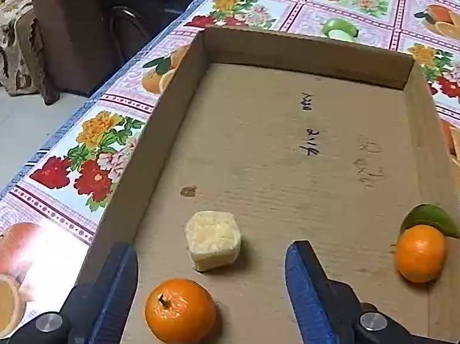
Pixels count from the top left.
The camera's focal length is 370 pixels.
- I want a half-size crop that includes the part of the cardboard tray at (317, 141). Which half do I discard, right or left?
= left
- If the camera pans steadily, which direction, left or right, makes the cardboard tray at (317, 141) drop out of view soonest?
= left
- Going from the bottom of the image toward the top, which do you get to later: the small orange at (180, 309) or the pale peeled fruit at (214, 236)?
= the pale peeled fruit
